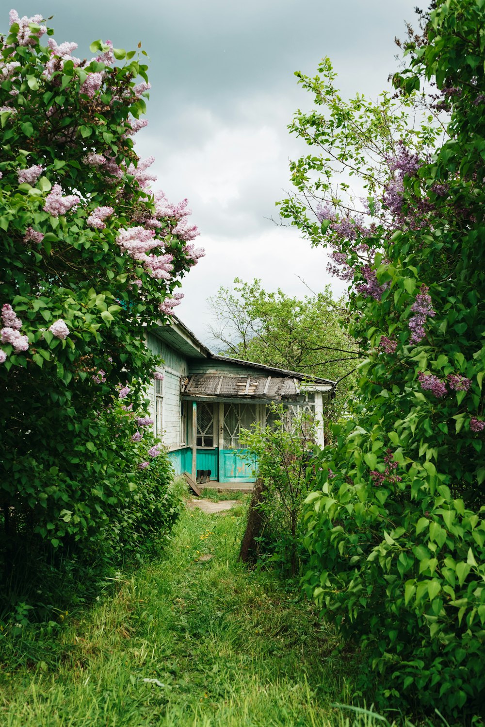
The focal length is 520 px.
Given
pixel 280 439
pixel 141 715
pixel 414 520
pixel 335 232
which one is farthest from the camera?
pixel 280 439

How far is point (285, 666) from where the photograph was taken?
3803mm

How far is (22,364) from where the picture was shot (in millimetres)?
2711

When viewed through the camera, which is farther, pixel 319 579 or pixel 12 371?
pixel 12 371

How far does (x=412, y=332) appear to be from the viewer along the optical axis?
272cm

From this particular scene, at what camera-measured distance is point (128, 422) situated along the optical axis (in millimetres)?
4691

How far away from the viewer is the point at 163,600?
4.84 meters

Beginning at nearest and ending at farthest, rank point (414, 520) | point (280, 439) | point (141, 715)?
point (414, 520), point (141, 715), point (280, 439)

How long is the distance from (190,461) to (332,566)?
1324cm

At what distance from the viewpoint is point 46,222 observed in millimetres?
2928

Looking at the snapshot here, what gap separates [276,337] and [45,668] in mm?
20808

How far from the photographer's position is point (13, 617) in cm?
371

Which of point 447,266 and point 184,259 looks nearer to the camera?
point 447,266

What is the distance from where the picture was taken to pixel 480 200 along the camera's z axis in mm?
2822

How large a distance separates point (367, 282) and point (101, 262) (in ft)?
5.79

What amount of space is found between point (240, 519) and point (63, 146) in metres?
7.11

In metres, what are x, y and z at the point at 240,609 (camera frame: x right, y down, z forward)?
(-0.02, 2.30, 4.92)

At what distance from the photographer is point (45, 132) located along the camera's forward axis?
140 inches

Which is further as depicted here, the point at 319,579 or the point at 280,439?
the point at 280,439

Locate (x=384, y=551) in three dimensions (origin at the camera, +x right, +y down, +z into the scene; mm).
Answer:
(674, 891, 2480)

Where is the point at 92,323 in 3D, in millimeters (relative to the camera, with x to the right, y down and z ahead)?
(-905, -243, 3156)

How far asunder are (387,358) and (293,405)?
1394cm

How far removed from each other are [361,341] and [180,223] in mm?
1804
